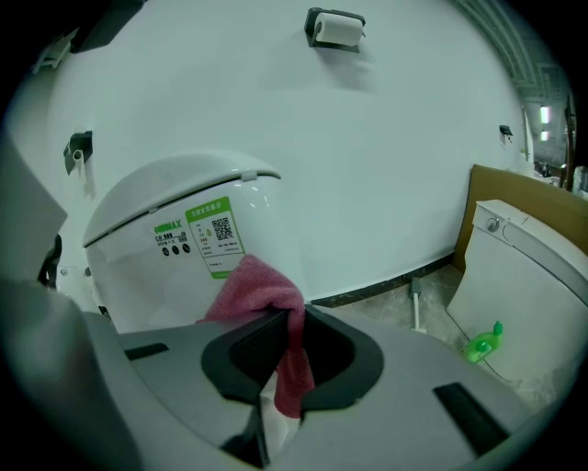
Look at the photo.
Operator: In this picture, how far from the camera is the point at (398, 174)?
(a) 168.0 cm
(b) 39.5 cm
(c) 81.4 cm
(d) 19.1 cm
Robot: (b) 39.5 cm
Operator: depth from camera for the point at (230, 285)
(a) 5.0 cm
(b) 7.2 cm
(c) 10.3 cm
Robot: (c) 10.3 cm
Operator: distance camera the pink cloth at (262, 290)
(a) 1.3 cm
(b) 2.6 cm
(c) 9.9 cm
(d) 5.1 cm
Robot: (c) 9.9 cm
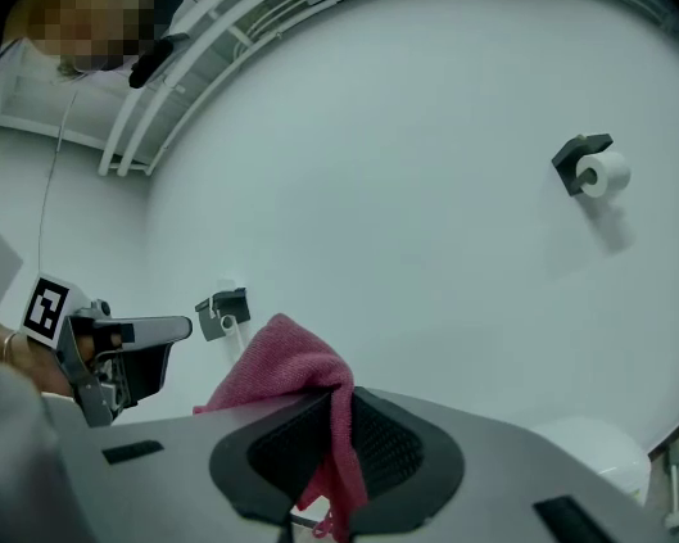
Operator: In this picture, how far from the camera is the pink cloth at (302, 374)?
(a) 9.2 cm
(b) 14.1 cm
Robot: (a) 9.2 cm
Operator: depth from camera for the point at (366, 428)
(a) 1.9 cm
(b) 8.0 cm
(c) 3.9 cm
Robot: (b) 8.0 cm
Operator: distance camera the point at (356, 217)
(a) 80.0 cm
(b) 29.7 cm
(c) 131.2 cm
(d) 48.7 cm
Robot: (d) 48.7 cm
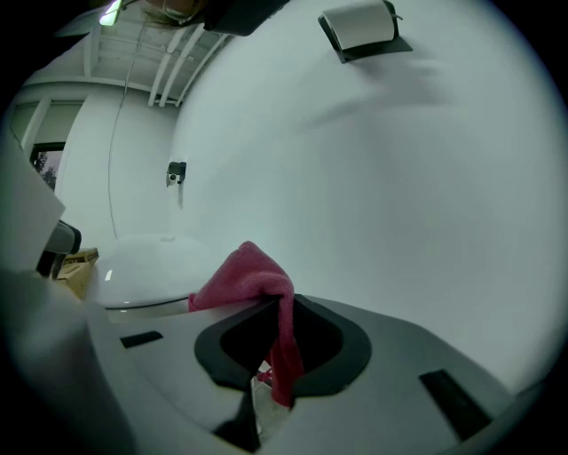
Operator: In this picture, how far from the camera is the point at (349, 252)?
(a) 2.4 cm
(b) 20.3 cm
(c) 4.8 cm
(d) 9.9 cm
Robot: (b) 20.3 cm
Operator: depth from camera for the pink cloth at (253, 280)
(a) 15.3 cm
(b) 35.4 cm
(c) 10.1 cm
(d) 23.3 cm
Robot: (c) 10.1 cm
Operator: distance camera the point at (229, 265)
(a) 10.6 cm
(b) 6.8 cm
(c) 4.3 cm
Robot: (a) 10.6 cm
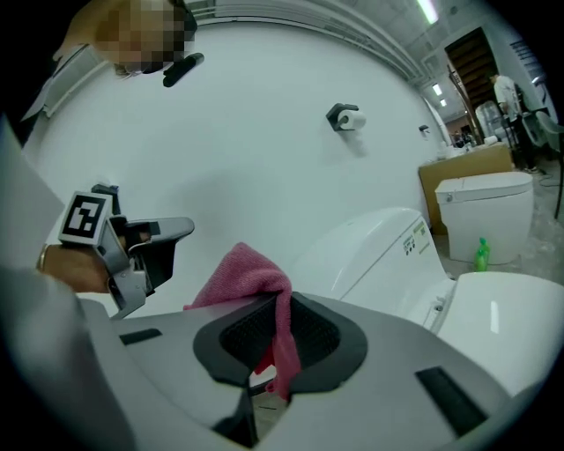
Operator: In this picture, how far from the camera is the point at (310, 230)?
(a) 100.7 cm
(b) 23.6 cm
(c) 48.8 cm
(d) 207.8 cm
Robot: (c) 48.8 cm
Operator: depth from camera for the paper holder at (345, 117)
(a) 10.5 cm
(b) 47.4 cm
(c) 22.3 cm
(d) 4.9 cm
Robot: (b) 47.4 cm
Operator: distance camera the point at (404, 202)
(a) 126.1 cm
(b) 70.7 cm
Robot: (b) 70.7 cm
